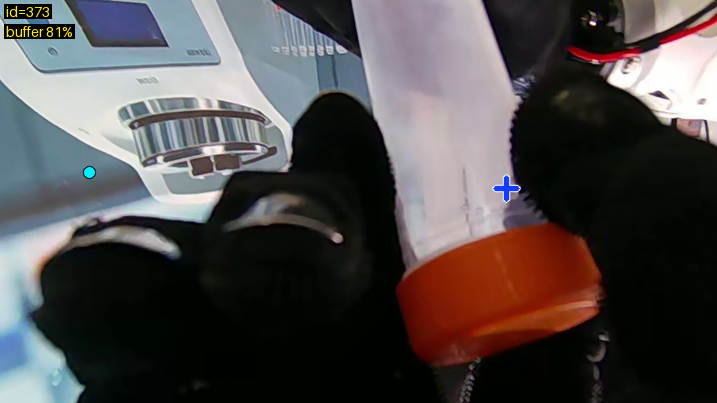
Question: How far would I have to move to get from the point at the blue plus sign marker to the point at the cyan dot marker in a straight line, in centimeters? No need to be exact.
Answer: about 66 centimetres

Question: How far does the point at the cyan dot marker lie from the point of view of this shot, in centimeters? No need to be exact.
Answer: about 64 centimetres

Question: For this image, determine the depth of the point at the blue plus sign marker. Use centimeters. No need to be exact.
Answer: about 9 centimetres

